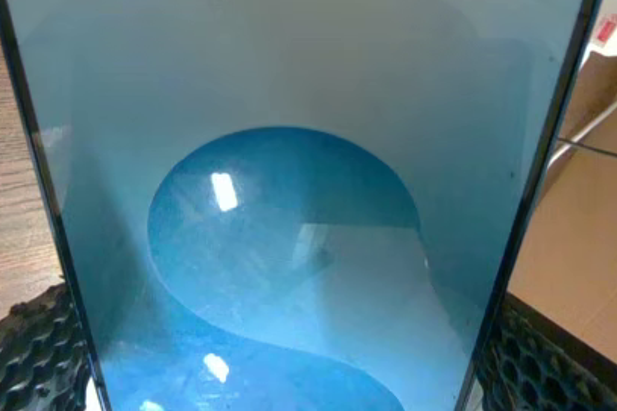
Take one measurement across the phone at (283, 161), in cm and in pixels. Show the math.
True span ≈ 6.9 cm
Endpoints: (34, 156), (544, 167)
Apparent span = √((544 - 34)² + (167 - 156)²) = 510 px
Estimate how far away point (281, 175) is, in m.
0.068
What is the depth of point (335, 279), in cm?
7.7
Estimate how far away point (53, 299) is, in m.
0.086
